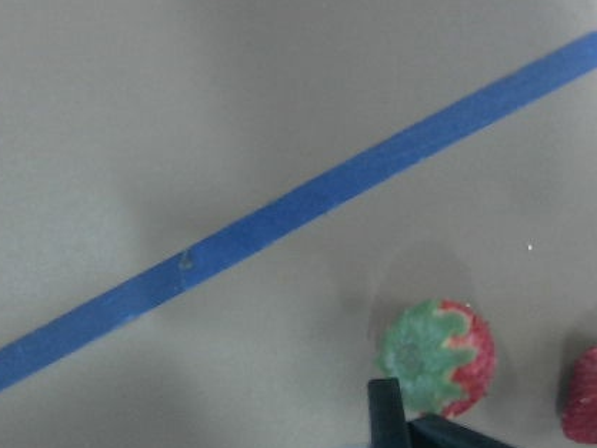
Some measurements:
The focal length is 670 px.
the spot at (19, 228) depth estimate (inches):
6.6
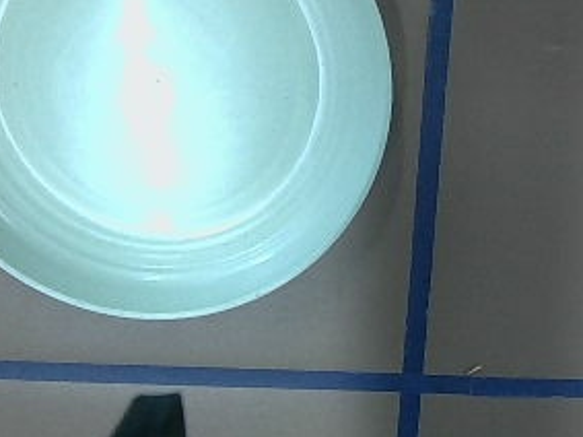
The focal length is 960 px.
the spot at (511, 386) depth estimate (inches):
18.0
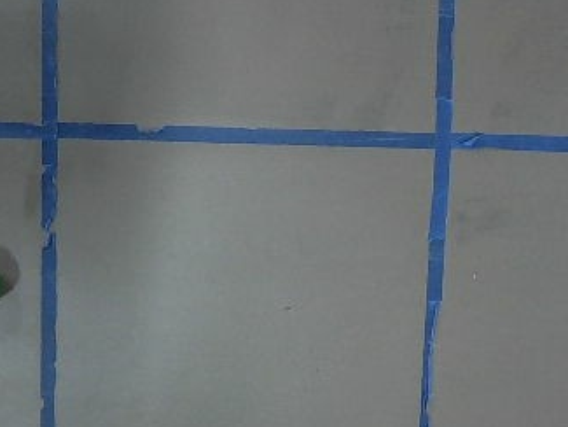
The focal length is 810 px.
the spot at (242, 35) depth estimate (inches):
19.5
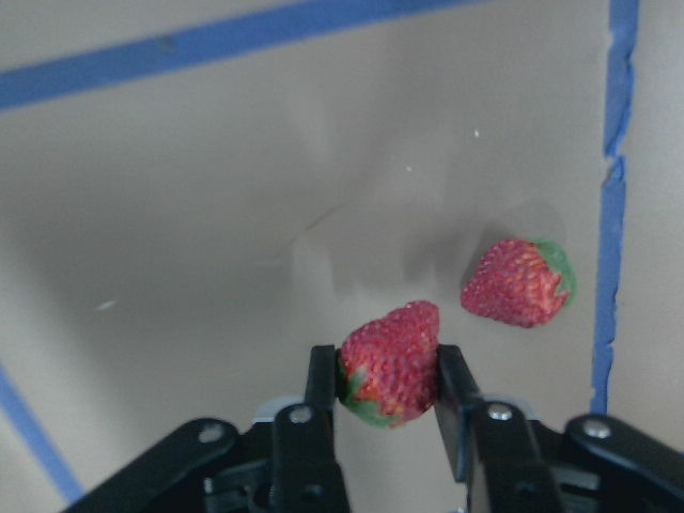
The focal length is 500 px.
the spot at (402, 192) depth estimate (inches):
6.8
